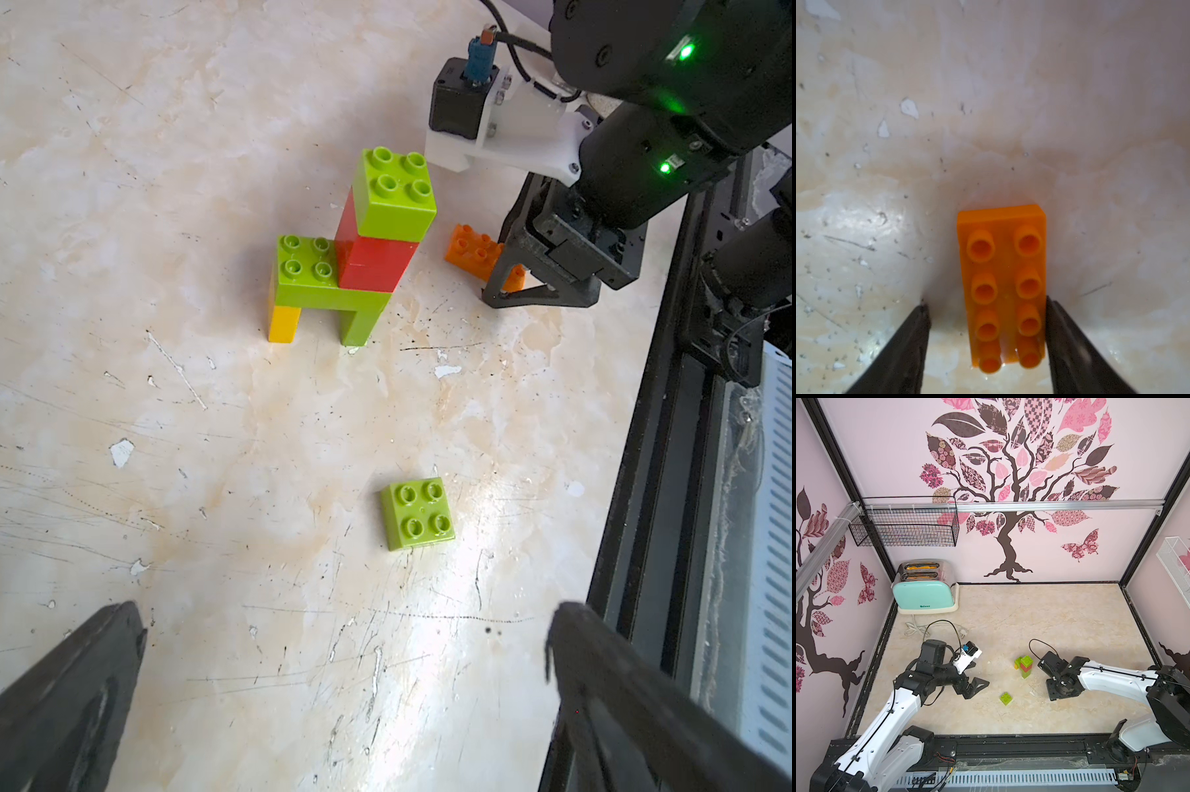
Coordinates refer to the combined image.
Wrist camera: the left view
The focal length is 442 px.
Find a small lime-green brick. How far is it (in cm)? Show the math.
Pixel: (418, 512)
Edges: (383, 518), (449, 508)
Size in pixels = sqrt((449 - 383)^2 + (518 - 508)^2) = 67 px
Actual size ≈ 3.6 cm
Depth = focal length * actual size / size in pixels = 442 * 3.6 / 67 = 23.7 cm
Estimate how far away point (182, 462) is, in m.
0.236
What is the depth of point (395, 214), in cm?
19.2
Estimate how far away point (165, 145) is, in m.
0.325
